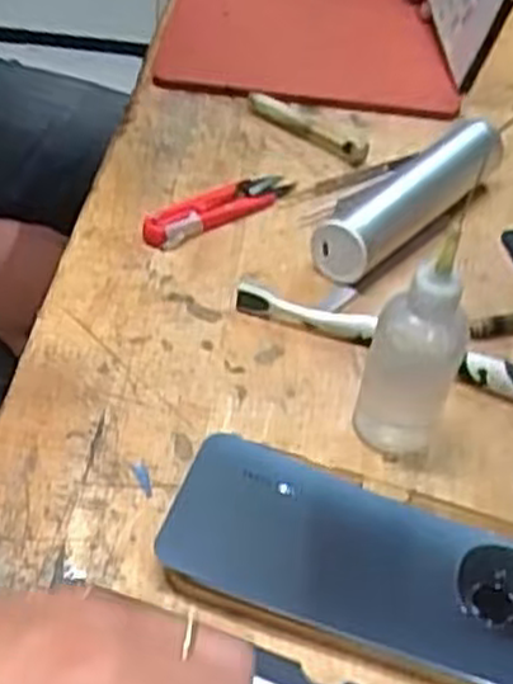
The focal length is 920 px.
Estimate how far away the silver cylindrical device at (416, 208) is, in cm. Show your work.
Edge pixels: (314, 269), (496, 126)
Physical span ≈ 12.7 cm
Span in the image = √((496 − 314)² + (269 − 126)²) = 231 px
Depth = focal length × physical span ÷ span in the image = 920 × 12.7 ÷ 231 = 50.6 cm
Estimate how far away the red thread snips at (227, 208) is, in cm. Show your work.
Edge pixels: (144, 243), (293, 181)
Physical span ≈ 9.1 cm
Span in the image = √((293 − 144)² + (243 − 181)²) = 161 px
Depth = focal length × physical span ÷ span in the image = 920 × 9.1 ÷ 161 = 52.0 cm
